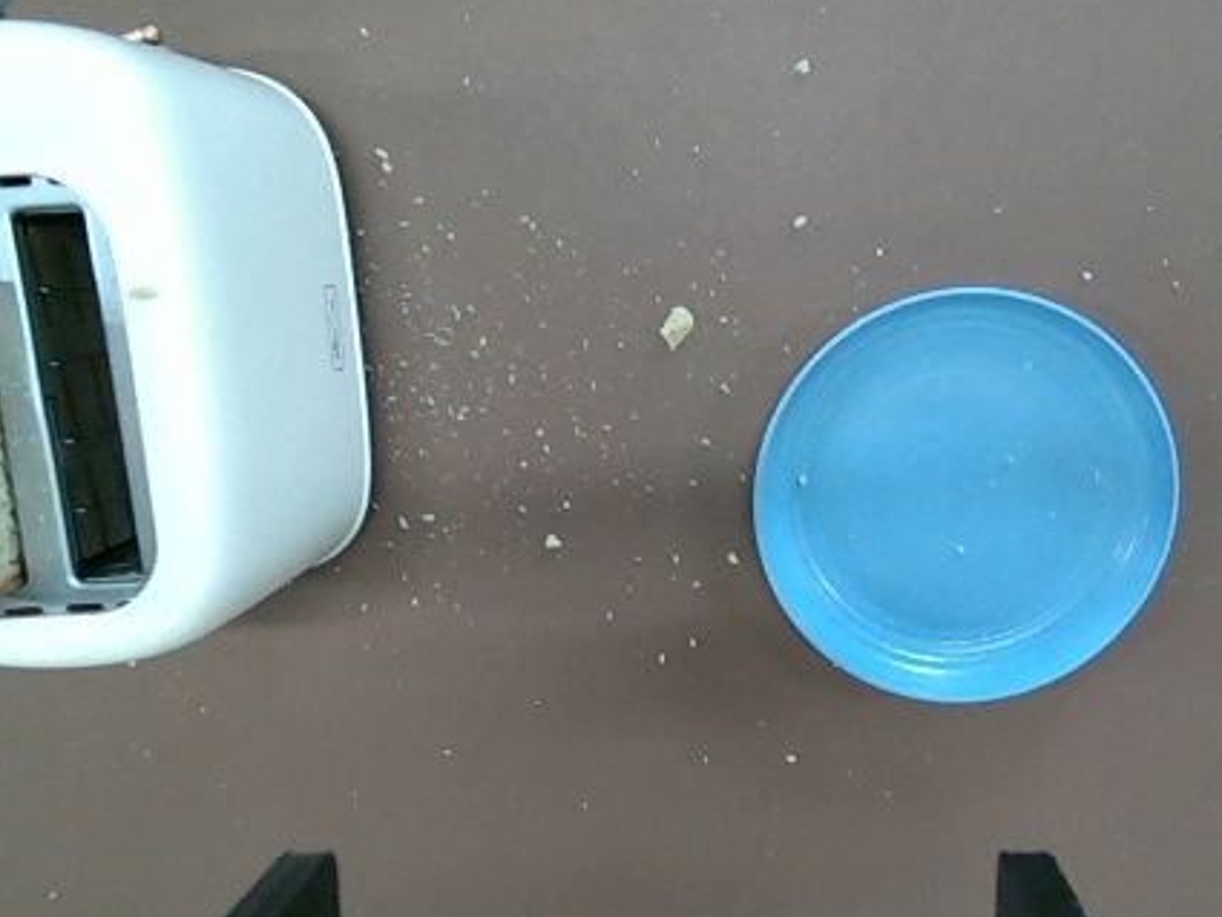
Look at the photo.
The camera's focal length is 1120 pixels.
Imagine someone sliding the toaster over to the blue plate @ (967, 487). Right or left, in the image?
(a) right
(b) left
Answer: a
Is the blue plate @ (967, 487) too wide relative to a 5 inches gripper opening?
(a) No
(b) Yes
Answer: b
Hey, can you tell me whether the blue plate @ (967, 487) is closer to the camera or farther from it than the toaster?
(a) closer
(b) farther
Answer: b
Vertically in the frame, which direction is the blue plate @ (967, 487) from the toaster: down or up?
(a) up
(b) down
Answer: b
